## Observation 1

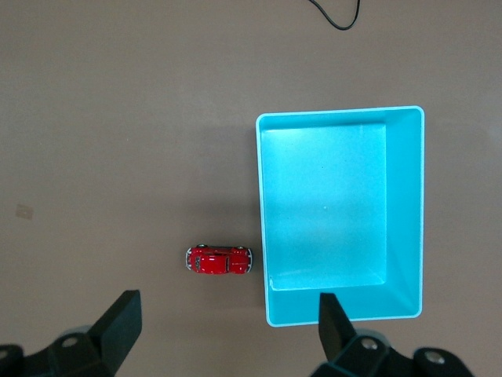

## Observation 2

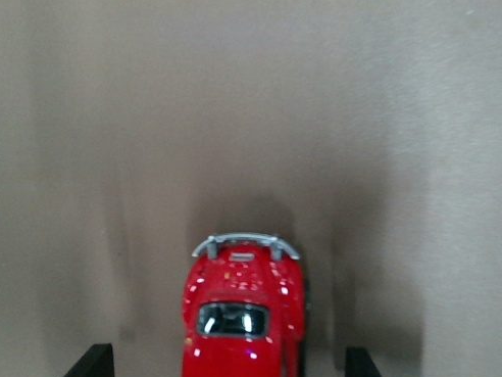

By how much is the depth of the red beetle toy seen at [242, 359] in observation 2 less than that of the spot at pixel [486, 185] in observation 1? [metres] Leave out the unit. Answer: 0.429
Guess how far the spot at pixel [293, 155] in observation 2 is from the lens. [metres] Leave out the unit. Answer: 0.148
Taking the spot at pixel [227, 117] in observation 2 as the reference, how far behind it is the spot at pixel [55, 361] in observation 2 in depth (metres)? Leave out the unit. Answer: 0.025
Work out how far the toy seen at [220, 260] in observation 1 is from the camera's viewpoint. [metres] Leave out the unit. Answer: 0.514
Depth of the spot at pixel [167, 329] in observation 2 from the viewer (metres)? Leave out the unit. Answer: 0.164
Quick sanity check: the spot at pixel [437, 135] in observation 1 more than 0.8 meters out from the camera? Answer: no
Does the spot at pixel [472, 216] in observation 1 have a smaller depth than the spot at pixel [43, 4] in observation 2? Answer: no
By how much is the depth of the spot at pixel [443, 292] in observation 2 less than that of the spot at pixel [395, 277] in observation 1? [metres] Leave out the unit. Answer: 0.378
